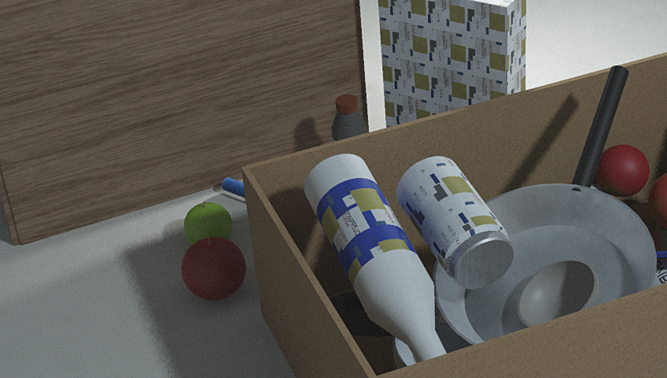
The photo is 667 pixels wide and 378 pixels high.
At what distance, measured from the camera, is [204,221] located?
1723 millimetres

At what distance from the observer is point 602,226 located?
4.830 feet

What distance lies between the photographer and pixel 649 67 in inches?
65.12

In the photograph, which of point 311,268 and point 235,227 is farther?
point 235,227

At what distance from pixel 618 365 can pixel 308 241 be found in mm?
439

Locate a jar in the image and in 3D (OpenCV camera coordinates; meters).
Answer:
(455, 222), at (0.129, 0.035, 1.388)

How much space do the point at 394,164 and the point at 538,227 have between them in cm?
19.4

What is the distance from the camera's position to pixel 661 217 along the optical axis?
64.64 inches

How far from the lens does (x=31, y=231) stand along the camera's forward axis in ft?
5.899

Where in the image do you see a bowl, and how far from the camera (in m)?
(558, 291), 1.431 m

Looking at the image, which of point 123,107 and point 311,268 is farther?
point 123,107

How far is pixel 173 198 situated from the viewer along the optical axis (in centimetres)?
186.5

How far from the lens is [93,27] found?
1684mm

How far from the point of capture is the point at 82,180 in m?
1.791

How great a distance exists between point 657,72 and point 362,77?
0.435 metres

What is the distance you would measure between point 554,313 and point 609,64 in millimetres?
773

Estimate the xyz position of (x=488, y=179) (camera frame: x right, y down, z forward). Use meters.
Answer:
(0.195, -0.011, 1.654)

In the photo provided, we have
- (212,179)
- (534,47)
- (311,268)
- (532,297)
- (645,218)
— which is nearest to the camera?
(532,297)

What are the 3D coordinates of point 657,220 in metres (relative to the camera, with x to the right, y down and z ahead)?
(0.406, 0.039, 1.652)
